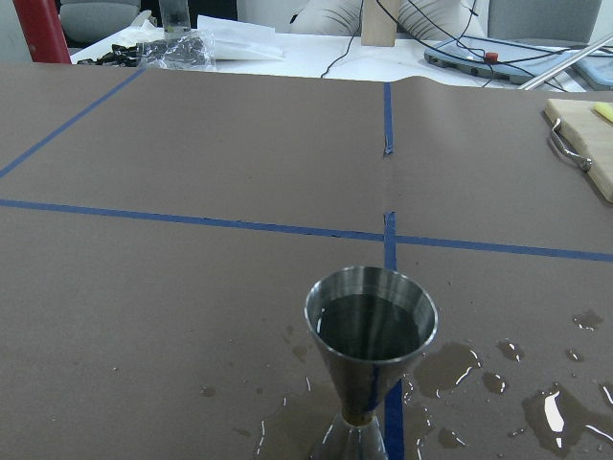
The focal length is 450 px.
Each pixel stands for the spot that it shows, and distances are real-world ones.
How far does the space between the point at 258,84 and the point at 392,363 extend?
0.613 metres

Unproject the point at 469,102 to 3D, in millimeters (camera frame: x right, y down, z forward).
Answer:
(232, -186, 635)

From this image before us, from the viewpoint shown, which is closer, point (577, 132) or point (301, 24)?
point (577, 132)

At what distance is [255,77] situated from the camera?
0.714m

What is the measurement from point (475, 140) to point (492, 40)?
0.798 meters

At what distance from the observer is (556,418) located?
0.254 meters

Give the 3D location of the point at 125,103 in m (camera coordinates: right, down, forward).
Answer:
(-0.252, -0.179, 0.619)

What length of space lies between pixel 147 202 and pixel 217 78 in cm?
35.6

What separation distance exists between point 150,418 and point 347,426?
116 mm

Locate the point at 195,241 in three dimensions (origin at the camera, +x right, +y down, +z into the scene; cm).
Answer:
(-9.5, 0.8, 37.9)

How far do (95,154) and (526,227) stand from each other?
17.89 inches

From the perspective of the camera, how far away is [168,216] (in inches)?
16.09

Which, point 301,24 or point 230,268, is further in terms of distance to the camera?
point 301,24

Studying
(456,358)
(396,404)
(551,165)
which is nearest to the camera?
(396,404)

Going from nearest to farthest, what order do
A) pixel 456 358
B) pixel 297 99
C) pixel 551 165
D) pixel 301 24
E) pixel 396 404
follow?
1. pixel 396 404
2. pixel 456 358
3. pixel 551 165
4. pixel 297 99
5. pixel 301 24

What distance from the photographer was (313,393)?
26.5 centimetres

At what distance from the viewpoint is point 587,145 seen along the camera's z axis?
49.3 cm

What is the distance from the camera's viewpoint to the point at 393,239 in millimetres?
384

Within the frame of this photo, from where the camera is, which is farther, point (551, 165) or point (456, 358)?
point (551, 165)

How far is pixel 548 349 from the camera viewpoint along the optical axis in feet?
0.960

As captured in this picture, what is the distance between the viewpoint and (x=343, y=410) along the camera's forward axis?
197mm

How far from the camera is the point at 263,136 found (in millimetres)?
543

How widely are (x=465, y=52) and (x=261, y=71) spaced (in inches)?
19.58
